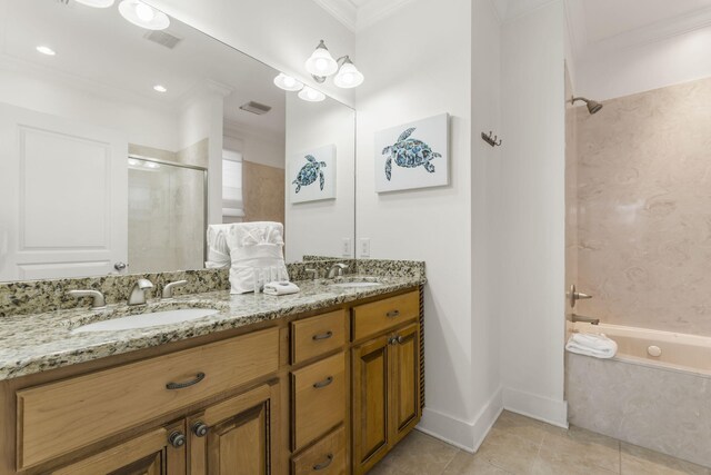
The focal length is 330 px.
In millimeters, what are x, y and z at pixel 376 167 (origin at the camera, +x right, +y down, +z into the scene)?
(135, -459, 2150)

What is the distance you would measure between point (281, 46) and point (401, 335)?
5.71ft

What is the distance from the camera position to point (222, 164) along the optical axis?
5.21ft

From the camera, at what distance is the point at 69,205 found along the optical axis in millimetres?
1133

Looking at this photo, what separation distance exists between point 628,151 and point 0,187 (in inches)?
144

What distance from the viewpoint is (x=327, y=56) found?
6.17 ft

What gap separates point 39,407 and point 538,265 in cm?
236

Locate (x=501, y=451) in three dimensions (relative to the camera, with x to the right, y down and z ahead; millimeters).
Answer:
(790, 1154, 1773)

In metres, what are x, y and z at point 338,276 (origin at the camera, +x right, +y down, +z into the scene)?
(-0.11, 0.25, 2.11)

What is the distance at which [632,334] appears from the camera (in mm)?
2500

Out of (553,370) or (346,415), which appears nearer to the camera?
(346,415)

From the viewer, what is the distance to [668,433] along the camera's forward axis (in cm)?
175

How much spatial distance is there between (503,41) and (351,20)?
107 centimetres

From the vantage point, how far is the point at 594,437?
1.89 metres

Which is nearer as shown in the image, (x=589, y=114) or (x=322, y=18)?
(x=322, y=18)

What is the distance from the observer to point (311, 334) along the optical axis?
1.22 m

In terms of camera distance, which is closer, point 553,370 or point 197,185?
point 197,185

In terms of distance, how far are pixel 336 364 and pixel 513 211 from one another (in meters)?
1.63

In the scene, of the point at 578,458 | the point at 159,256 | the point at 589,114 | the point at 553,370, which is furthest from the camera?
the point at 589,114

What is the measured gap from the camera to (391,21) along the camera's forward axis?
2.16 metres

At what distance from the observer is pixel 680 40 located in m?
2.45

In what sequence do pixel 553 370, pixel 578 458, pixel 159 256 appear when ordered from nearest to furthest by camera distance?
pixel 159 256, pixel 578 458, pixel 553 370

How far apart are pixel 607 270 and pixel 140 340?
3.21 metres
